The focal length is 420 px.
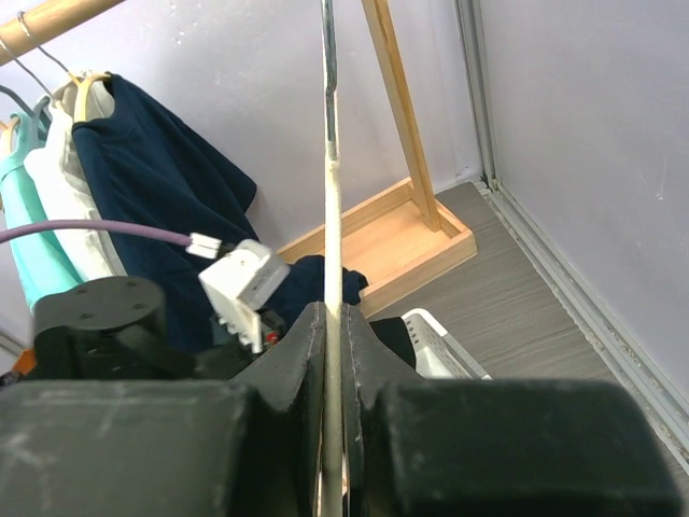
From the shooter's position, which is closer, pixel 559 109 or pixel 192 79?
pixel 559 109

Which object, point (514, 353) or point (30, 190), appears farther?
point (514, 353)

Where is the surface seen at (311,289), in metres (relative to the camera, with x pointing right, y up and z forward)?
(-0.043, -0.041, 0.674)

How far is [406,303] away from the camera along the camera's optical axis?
28.76 inches

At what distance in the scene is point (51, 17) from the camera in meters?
0.416

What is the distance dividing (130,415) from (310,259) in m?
0.703

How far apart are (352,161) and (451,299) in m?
0.350

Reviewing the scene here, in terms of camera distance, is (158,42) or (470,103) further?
(470,103)

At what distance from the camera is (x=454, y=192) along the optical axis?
88.4 centimetres

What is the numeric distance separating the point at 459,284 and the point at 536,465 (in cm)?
71.2

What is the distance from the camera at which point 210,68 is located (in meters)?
0.706

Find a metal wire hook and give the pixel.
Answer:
(327, 43)

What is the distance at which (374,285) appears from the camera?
2.359 ft

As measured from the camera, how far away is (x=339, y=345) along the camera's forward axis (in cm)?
12.3

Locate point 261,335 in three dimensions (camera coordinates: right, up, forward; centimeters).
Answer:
(-5.6, -5.2, 30.6)

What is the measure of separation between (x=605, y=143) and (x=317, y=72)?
0.470 m

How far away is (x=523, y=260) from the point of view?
70.3cm

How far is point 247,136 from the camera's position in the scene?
2.599 feet
